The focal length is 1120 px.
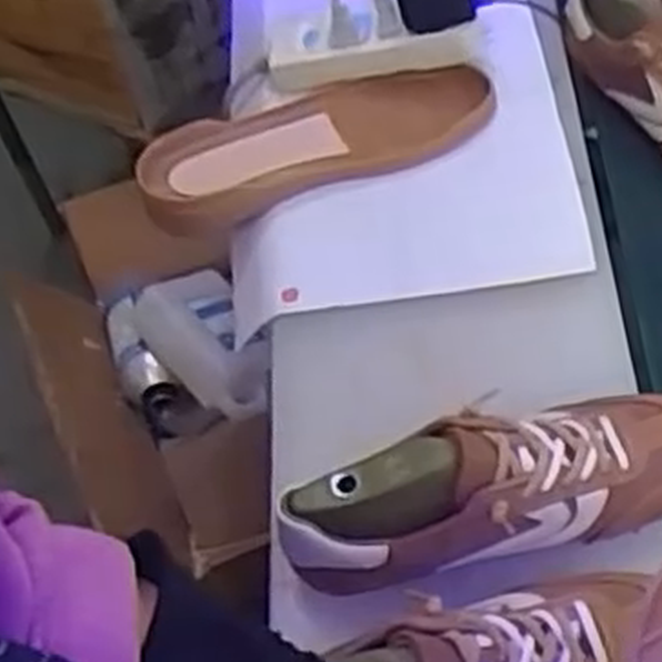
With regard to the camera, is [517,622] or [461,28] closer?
[517,622]

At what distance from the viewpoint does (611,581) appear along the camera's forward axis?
23.78 inches

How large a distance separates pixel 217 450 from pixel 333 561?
0.786 meters

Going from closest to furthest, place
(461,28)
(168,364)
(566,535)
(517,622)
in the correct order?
(517,622) → (566,535) → (461,28) → (168,364)

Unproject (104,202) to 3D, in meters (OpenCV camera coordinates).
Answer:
(-0.314, -0.179, 1.668)

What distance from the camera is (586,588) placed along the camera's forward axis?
1.978 ft

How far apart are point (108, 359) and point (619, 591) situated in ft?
3.302

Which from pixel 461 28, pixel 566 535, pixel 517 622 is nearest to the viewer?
pixel 517 622

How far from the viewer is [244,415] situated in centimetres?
138.2

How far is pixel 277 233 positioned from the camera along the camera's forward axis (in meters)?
0.868

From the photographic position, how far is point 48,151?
2.109 meters

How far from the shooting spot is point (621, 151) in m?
0.966

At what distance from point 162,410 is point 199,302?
0.142m

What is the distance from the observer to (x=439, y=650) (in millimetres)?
551

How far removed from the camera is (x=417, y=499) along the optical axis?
1.988 feet

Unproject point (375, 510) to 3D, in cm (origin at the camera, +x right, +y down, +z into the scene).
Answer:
(2.5, 9.8, 61.1)

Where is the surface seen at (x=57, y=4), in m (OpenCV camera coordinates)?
(-0.329, -0.398, 1.469)

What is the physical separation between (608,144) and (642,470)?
1.389 ft

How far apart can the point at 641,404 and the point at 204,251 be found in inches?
42.32

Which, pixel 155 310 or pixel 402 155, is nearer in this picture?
pixel 402 155

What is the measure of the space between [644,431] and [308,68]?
432mm

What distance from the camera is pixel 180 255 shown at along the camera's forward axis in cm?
167.3

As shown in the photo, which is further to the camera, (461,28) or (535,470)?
(461,28)
